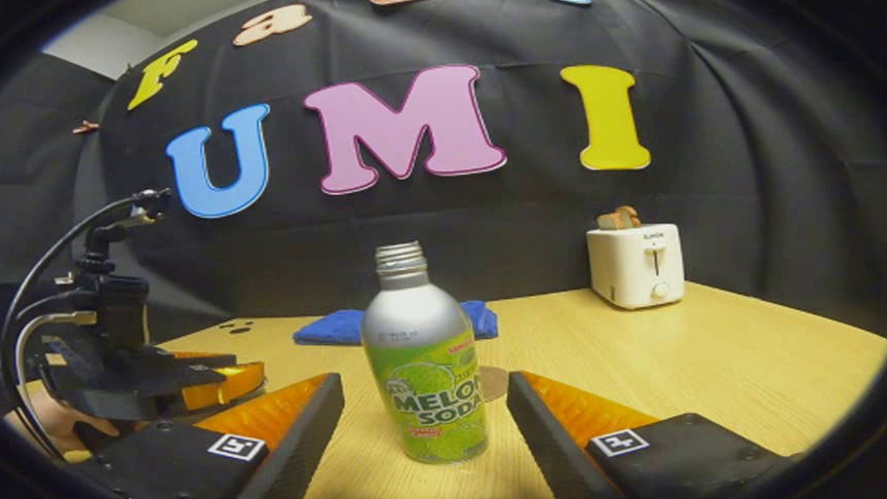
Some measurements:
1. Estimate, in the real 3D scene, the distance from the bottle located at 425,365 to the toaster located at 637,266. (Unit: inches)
17.6 inches
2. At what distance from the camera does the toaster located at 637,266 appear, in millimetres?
446 millimetres
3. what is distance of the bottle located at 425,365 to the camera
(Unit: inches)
6.8 inches
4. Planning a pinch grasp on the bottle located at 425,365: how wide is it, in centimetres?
6.1 centimetres
